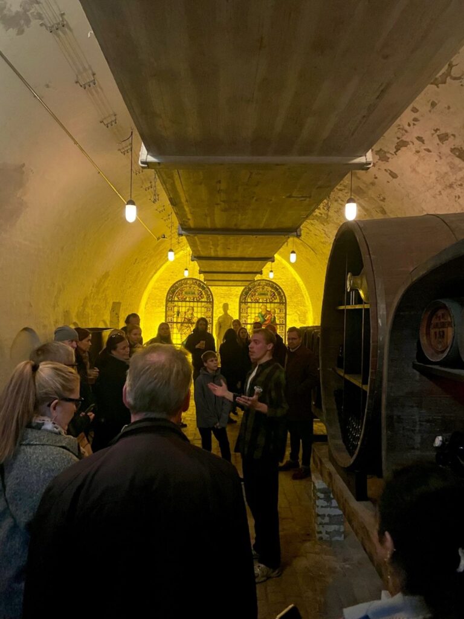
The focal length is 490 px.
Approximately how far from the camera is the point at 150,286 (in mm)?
18766

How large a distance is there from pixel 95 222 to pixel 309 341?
4401mm

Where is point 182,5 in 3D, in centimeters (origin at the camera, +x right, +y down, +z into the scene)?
(-20, -125, 200)

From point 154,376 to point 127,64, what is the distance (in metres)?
1.73

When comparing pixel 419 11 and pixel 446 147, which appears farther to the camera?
pixel 446 147

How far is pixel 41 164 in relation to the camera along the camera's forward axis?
5.76 meters

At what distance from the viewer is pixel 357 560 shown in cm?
386

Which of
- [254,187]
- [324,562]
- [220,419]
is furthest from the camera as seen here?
[220,419]

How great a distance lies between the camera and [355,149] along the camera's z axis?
142 inches

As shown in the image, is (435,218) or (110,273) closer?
(435,218)

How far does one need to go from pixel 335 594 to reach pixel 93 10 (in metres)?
3.73

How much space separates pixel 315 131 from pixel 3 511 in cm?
282

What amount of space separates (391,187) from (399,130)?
1444 millimetres

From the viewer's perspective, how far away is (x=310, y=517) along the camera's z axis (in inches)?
185

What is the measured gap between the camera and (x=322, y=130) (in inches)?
129

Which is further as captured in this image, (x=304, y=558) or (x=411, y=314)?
(x=304, y=558)

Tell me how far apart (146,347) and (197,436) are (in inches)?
257

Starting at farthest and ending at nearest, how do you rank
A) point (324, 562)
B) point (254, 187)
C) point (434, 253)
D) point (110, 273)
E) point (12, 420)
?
point (110, 273)
point (254, 187)
point (324, 562)
point (434, 253)
point (12, 420)

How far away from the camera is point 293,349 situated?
602cm

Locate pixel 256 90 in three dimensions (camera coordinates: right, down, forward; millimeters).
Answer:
(138, -1235, 2760)

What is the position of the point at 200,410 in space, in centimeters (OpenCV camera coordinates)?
(-35, 113, 550)

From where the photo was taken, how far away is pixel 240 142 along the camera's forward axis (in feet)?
11.5

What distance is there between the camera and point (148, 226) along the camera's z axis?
1171 cm
